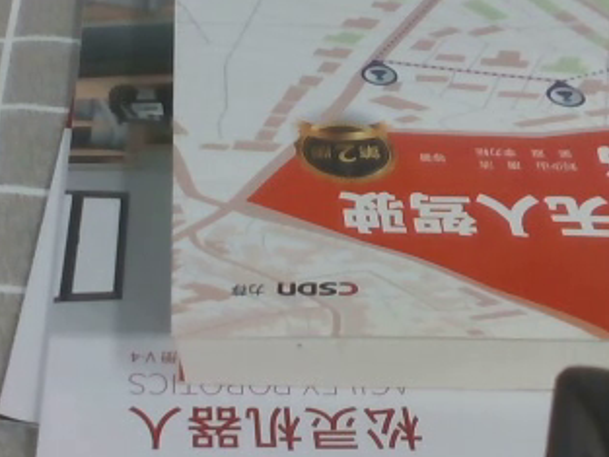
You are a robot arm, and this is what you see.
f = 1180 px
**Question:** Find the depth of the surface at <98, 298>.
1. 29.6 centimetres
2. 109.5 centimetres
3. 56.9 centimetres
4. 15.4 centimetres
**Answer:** 1

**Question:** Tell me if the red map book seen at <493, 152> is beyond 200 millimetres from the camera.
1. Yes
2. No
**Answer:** 1

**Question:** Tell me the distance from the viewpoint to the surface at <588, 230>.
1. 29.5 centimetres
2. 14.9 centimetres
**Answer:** 1

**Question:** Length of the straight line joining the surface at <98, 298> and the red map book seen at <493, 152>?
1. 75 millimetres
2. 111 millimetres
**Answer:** 2

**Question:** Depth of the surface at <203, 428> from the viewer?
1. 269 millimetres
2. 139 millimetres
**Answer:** 1

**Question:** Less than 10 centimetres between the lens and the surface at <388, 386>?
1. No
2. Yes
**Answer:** 1

